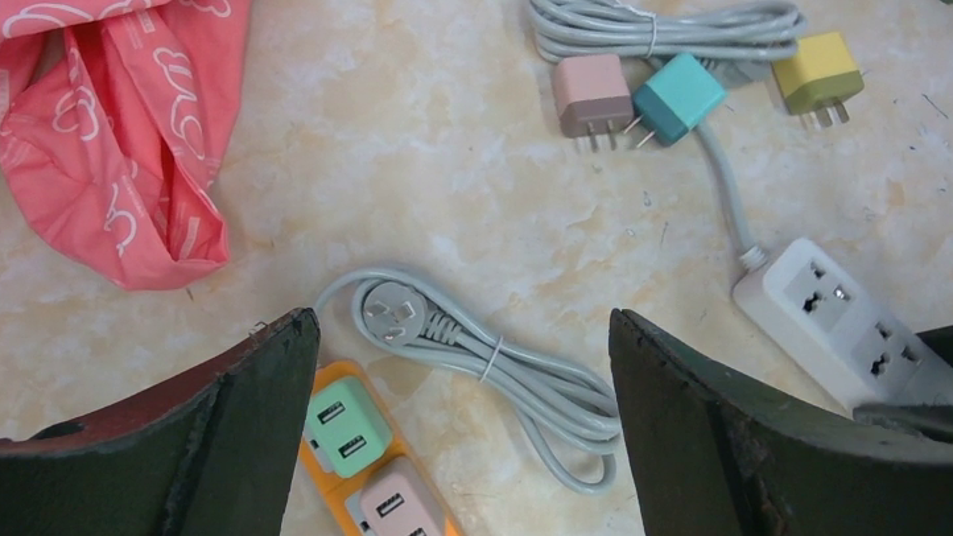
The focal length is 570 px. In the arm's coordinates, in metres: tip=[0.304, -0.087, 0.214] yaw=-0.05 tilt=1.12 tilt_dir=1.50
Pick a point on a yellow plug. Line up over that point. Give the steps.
Yellow plug: at (820, 78)
Going straight down, the gripper lands at: (449, 362)
Gap right in the picture ≈ 0.237 m
Gap up in the picture ≈ 0.180 m
Picture right, in the arm's axes = (cos(yaw), sin(yaw)) = (cos(-0.05), sin(-0.05)) = (0.999, -0.050)
Picture up, in the arm's axes = (-sin(yaw), cos(yaw)) = (0.050, 0.999)
Move = gap right * picture right + gap up * picture up = 0.237 * (0.999, -0.050) + 0.180 * (0.050, 0.999) = (0.246, 0.168) m
Goal = tip + move = (0.304, -0.087) + (0.246, 0.168) = (0.550, 0.081) m
Length of the move = sqrt(0.246^2 + 0.168^2) = 0.298 m
Lined up already (within 0.02 m)? 0.298 >= 0.02, so no
